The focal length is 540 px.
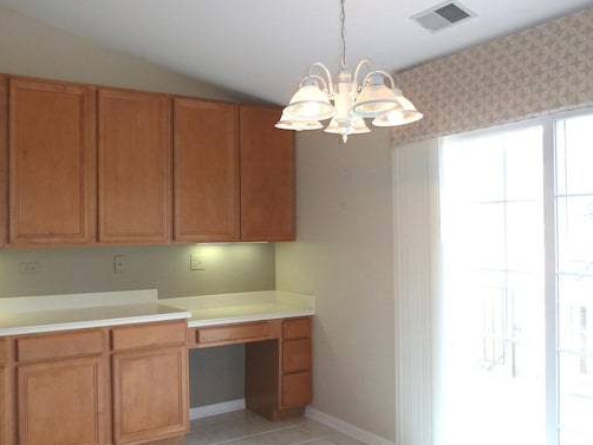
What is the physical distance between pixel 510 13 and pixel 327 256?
7.02ft

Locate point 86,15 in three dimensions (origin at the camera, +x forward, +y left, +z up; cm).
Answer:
(349, 138, 136)

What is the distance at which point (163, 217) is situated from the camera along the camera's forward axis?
383 centimetres

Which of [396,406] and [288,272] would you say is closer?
[396,406]

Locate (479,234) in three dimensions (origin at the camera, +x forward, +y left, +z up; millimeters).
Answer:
(3153, -1061, -69)

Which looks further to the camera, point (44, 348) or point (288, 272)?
point (288, 272)

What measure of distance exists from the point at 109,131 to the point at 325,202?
1.66 metres

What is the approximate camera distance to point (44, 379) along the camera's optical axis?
10.3 ft

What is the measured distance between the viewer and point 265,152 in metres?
4.32

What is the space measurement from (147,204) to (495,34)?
8.03 feet

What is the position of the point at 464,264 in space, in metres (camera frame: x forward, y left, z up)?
(3.16, -0.98, -0.25)

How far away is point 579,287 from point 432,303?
2.67 feet

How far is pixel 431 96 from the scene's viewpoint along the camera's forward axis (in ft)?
10.6

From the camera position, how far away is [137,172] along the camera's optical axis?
372 centimetres

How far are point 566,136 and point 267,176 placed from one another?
2270mm

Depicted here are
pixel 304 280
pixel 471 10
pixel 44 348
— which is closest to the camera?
pixel 471 10

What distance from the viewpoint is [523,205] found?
2.94 metres

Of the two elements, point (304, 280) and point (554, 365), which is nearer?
point (554, 365)

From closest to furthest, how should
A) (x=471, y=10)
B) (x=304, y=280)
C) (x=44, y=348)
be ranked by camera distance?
(x=471, y=10) < (x=44, y=348) < (x=304, y=280)

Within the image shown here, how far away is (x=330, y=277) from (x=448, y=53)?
5.98 feet

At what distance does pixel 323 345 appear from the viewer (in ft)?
13.7

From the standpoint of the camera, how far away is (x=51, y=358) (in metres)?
3.17

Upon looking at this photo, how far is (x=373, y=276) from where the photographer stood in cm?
371
